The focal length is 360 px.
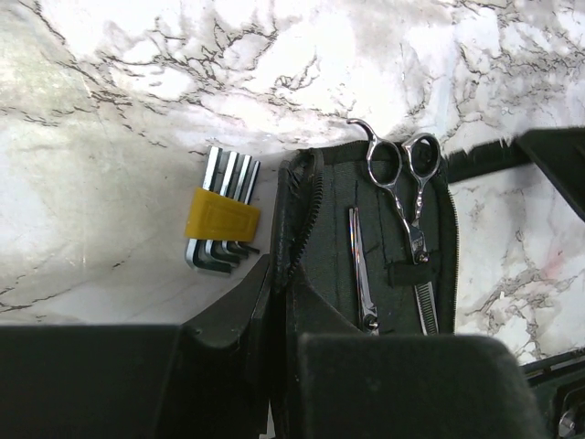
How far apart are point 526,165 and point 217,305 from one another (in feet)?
0.920

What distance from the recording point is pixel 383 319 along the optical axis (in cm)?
22.9

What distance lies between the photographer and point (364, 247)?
21.5 centimetres

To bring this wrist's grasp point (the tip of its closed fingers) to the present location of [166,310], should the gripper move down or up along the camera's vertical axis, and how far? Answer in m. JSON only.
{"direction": "down", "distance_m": 0.023}

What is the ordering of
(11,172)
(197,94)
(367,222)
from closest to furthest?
1. (11,172)
2. (197,94)
3. (367,222)

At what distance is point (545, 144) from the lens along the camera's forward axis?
0.245 metres

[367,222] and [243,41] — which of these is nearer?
[243,41]

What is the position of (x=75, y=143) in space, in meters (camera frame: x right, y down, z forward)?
(-0.088, -0.032, 0.142)

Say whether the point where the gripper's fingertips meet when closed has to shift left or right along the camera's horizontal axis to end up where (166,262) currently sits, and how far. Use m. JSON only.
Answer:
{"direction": "left", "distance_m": 0.053}

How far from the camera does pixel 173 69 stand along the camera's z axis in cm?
15.3

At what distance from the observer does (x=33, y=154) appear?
0.447ft

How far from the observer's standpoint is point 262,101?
0.569 feet

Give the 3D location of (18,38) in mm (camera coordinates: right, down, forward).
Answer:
(-100, -67, 129)

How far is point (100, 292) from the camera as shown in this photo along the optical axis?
15.6 centimetres

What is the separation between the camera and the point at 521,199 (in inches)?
11.11

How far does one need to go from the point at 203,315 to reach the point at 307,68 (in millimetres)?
141

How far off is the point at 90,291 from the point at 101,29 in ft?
0.352

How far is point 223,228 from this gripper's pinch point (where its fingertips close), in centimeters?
3.7

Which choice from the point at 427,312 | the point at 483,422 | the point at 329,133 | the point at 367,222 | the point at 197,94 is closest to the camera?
the point at 483,422

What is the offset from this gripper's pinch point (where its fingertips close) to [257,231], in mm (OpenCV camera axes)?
(-13, -15, 34)

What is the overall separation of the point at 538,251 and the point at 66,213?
1.135ft

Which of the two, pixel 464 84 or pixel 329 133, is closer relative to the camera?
pixel 329 133

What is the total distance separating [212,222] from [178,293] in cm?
3.9

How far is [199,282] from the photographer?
0.575 feet

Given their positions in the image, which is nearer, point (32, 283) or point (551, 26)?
point (32, 283)

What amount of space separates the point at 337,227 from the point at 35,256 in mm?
143

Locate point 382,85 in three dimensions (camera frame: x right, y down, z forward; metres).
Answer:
(0.050, -0.079, 0.203)
